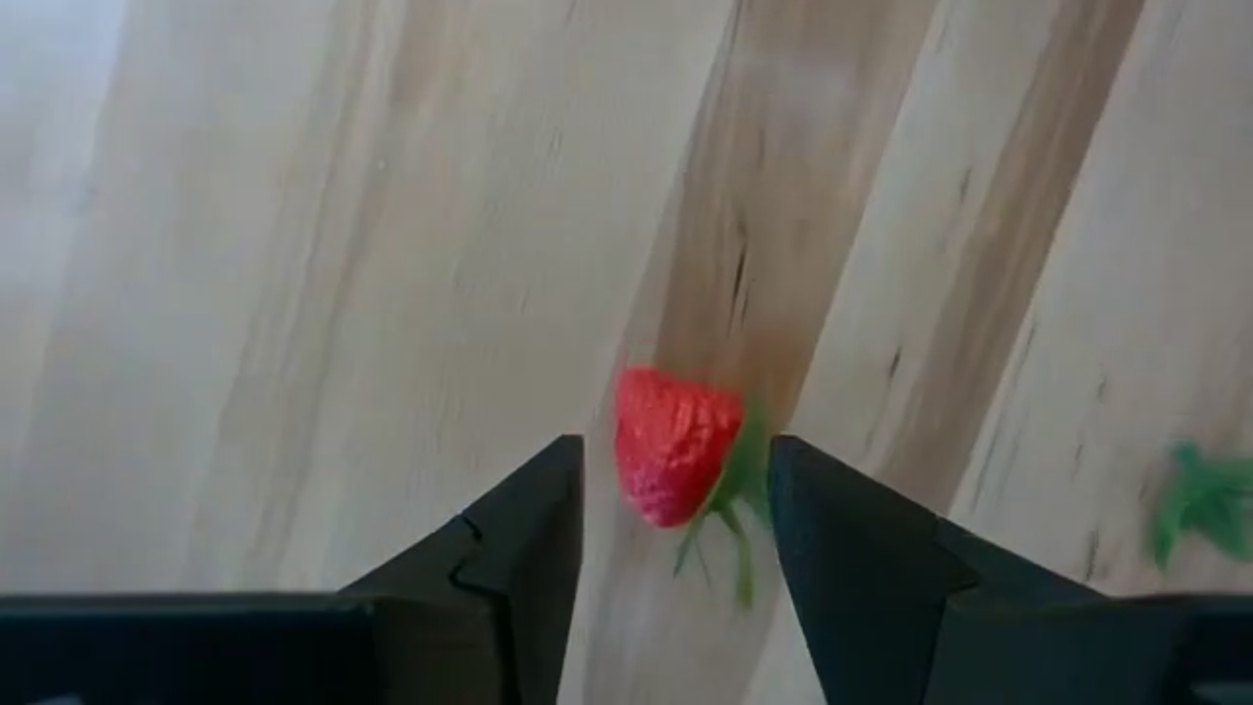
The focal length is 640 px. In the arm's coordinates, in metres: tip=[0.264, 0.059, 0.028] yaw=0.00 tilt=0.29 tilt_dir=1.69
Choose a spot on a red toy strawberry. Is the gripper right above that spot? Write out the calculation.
Red toy strawberry: at (690, 443)
Going straight down, the gripper lands at: (683, 438)
Offset right in the image ~ 0.002 m
Offset up in the image ~ -0.001 m
Image right, in the arm's axes = (cos(yaw), sin(yaw)) = (cos(0.00), sin(0.00)) = (1.000, 0.000)
Image up, in the arm's axes = (-sin(yaw), cos(yaw)) = (0.000, 1.000)
Move = offset right * image right + offset up * image up = 0.002 * (1.000, 0.000) + (-0.001) * (0.000, 1.000) = (0.002, -0.001) m
New position = tip + move = (0.264, 0.059) + (0.002, -0.001) = (0.266, 0.058) m
Length of the move = sqrt(0.002**2 + (-0.001)**2) = 0.002 m
Lined up (within 0.02 m)? 0.002 < 0.02, so yes
